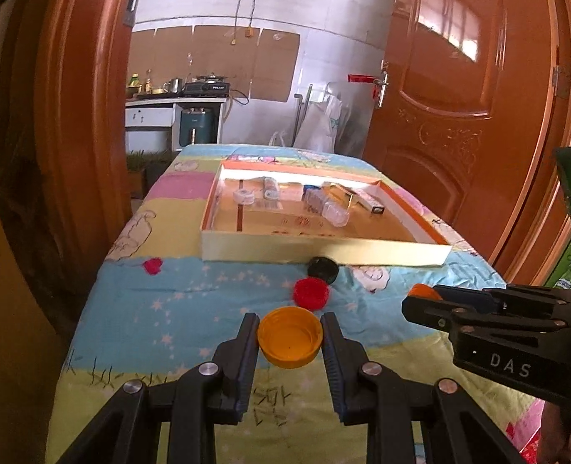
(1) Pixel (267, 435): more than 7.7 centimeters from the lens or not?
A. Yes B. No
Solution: A. Yes
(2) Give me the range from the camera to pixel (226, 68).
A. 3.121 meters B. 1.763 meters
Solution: B. 1.763 meters
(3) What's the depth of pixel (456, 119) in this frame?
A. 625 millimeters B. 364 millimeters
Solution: A. 625 millimeters
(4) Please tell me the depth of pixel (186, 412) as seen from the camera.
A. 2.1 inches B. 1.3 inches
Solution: A. 2.1 inches
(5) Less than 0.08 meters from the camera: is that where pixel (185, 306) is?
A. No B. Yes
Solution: A. No
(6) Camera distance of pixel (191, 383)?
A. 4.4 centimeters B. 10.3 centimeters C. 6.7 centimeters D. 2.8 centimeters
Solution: C. 6.7 centimeters
